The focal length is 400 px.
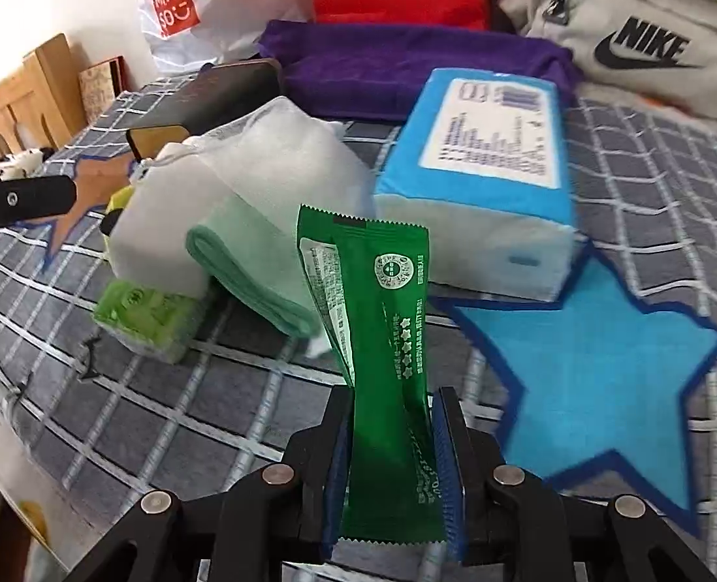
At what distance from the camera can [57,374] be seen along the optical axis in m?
0.19

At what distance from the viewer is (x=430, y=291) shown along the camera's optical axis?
20.0cm

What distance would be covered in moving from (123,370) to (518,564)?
0.21m

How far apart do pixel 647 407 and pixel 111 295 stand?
26.5 cm

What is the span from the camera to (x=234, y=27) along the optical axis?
428 millimetres

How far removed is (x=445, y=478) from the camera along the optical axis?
0.283 feet

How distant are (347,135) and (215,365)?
0.21 meters

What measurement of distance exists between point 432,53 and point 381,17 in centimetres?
9.1

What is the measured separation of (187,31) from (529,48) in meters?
0.43

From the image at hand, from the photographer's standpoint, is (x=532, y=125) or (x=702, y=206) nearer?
(x=532, y=125)

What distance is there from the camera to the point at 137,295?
0.607 ft

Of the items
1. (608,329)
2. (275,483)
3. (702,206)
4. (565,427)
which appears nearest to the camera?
(275,483)

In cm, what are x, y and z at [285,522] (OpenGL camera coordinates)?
(-1.5, -4.5, -6.8)

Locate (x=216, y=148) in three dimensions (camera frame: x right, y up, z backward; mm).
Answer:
(-79, 78, -202)

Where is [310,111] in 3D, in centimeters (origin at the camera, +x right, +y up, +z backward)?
(-4.5, 15.8, -33.0)

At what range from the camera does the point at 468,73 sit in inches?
9.50

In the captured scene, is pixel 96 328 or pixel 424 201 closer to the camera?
pixel 424 201

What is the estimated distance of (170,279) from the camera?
0.558 ft

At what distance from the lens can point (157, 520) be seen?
0.06 metres

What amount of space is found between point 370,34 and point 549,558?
53.0cm

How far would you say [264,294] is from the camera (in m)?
0.17

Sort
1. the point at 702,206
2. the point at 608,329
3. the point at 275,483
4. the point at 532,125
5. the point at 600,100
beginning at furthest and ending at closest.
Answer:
1. the point at 600,100
2. the point at 702,206
3. the point at 532,125
4. the point at 608,329
5. the point at 275,483

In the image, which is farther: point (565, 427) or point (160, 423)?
point (160, 423)
